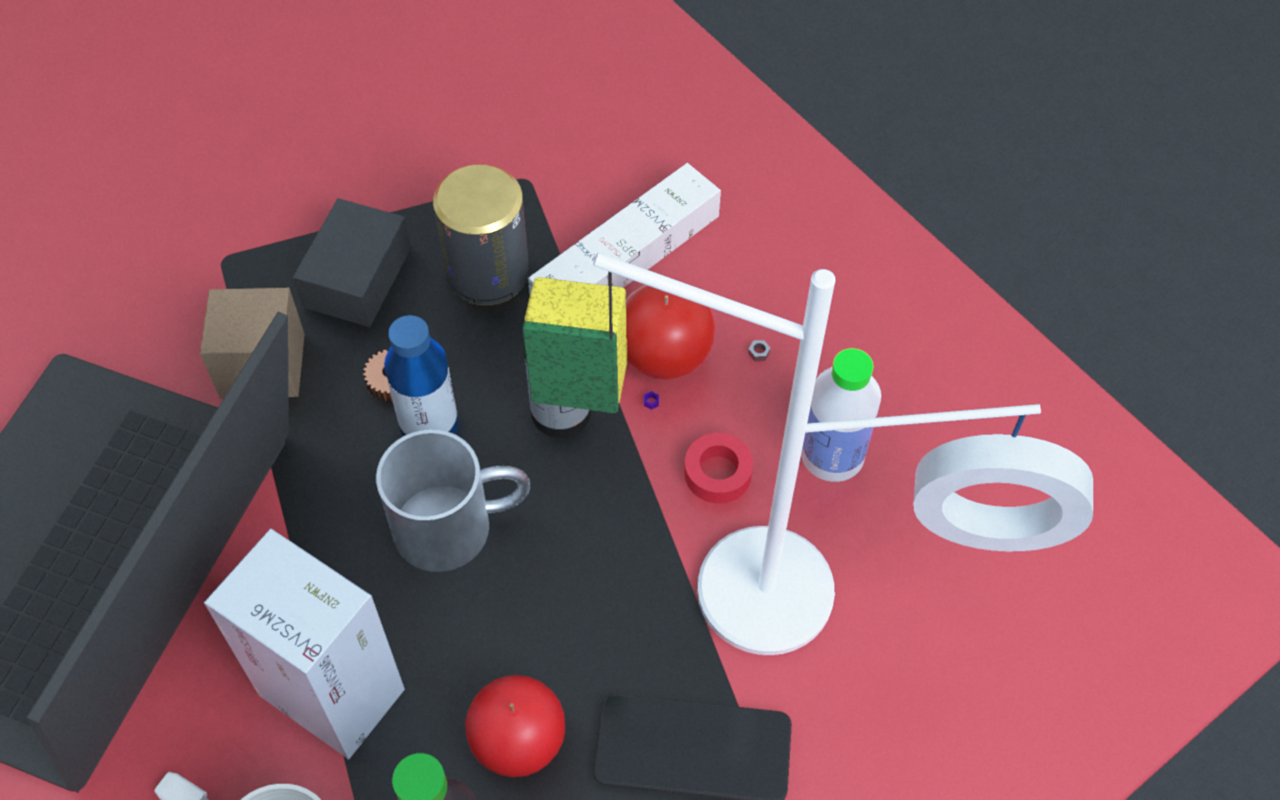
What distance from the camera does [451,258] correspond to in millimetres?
1289

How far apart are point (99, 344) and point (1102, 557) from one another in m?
0.86

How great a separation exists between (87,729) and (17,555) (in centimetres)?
21.1

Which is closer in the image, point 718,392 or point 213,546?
point 213,546

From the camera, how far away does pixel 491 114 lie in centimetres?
145.3

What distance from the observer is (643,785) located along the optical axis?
110.8 centimetres

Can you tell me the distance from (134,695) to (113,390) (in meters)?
0.28

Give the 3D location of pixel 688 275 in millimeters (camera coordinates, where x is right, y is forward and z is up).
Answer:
(43, 1356, 111)

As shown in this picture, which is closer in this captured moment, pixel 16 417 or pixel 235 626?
pixel 235 626

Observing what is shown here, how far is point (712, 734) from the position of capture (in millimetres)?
1128

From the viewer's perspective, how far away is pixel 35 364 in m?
1.30

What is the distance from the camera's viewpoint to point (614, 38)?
1505 millimetres

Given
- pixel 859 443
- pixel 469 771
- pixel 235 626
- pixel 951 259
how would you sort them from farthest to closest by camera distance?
1. pixel 951 259
2. pixel 859 443
3. pixel 469 771
4. pixel 235 626

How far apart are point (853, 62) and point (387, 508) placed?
1.81m

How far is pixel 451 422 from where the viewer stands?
1.25 meters

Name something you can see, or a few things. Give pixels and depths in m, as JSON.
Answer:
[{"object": "mug", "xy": [436, 488], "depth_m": 1.238}]

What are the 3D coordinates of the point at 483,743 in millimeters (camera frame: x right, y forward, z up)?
(-111, 1075, -243)

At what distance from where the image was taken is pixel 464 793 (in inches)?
37.57
